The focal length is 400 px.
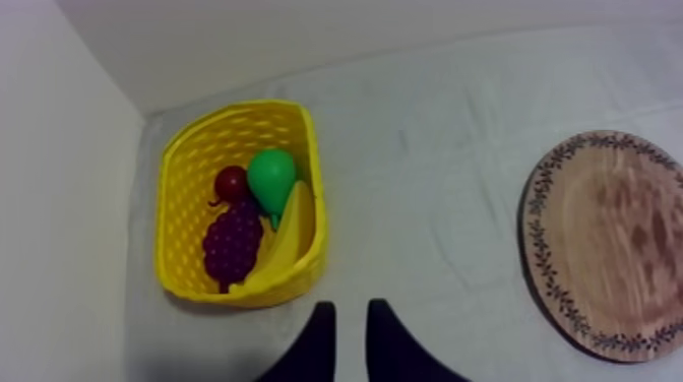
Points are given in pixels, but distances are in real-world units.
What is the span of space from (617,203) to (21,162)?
743 mm

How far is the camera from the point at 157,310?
494 mm

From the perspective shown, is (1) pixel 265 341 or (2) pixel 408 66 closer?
(1) pixel 265 341

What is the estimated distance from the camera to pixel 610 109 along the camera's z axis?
0.478m

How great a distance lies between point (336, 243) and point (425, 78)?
278mm

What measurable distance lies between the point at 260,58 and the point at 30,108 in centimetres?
36.3

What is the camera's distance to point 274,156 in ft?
1.511

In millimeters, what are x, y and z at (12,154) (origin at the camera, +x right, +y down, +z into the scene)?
(-390, -47, 343)

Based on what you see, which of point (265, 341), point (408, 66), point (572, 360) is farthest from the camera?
point (408, 66)

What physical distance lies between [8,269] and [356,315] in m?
0.413

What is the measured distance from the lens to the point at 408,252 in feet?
1.504

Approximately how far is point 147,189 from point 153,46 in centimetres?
23.3

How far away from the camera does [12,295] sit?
1.027 feet

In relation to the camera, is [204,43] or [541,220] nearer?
[541,220]

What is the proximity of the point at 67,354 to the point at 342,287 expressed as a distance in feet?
1.189

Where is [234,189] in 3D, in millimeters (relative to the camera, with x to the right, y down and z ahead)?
(-134, -6, 480)

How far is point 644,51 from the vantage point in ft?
1.675

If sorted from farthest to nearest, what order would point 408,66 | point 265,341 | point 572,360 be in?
point 408,66
point 265,341
point 572,360

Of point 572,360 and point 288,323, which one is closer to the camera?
point 572,360

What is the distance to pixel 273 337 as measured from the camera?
1.472 ft

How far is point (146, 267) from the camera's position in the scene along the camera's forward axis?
0.526 m

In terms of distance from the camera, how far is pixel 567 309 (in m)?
0.377

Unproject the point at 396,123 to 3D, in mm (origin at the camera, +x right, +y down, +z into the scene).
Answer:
(77, -99, 538)
